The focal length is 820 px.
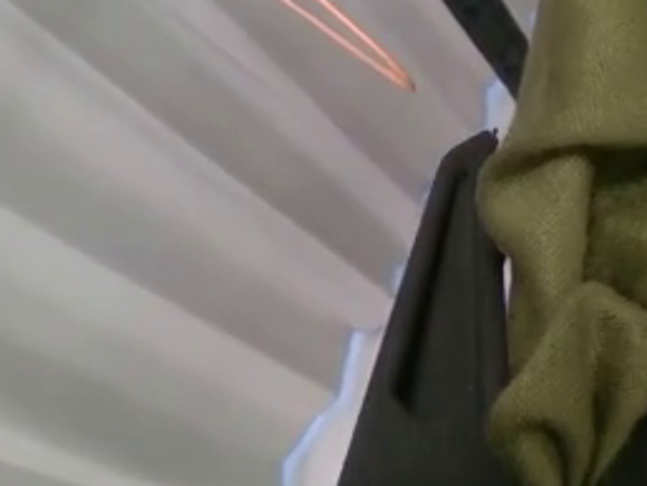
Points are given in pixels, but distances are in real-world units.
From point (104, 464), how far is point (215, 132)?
501 mm

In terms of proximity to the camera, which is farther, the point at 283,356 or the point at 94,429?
the point at 283,356

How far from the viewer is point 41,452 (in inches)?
46.62

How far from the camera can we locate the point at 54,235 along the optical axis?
113.1cm

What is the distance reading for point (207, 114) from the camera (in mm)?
1215

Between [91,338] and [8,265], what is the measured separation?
16.8 cm

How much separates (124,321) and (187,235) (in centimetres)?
15.1

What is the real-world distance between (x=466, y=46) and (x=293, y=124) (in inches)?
18.85

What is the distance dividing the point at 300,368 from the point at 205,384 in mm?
176

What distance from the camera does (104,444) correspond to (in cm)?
123.7

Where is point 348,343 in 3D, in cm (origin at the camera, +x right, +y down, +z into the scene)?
(5.2, 18.5, 153.3)

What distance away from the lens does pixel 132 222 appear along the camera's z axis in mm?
1206

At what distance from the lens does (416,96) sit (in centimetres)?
150.5

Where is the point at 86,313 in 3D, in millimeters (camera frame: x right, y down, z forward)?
(-321, 96, 1199)

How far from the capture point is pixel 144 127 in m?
1.155

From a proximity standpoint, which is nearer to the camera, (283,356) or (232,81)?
(232,81)

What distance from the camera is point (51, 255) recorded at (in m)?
1.139

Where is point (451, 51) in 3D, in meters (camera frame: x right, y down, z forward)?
(0.251, -0.372, 1.554)

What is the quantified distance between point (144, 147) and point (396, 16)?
532 millimetres

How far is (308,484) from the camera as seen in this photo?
4.819 feet
